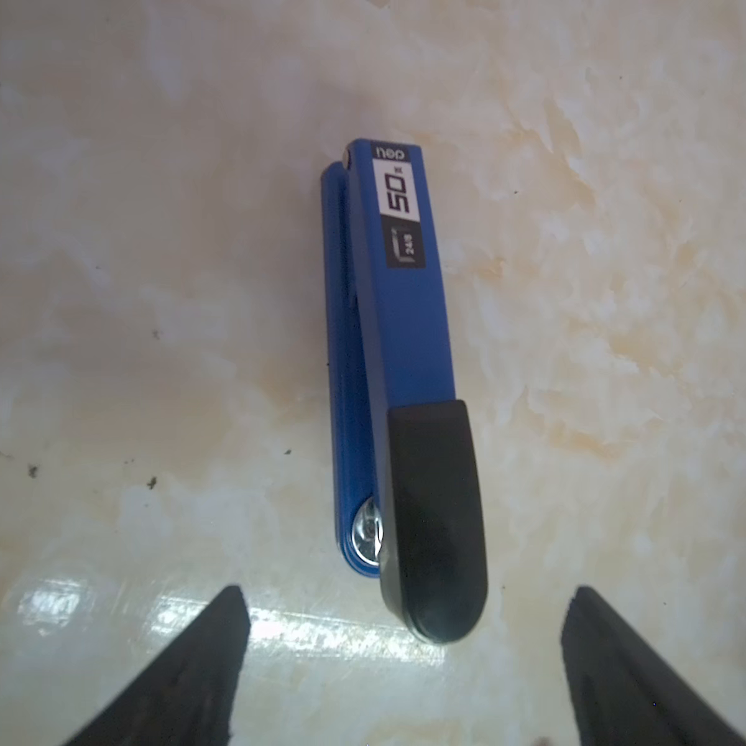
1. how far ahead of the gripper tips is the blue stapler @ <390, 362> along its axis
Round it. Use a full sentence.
Projected onto the approach axis, the distance from the fingertips to the blue stapler @ <390, 362> comes to 2 inches.
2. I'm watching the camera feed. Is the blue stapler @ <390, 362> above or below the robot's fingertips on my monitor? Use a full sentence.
The blue stapler @ <390, 362> appears above the robot's fingertips in the picture.
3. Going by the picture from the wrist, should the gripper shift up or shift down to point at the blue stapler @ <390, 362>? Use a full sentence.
In this camera frame, the fingers aim at the blue stapler @ <390, 362> once they move up.
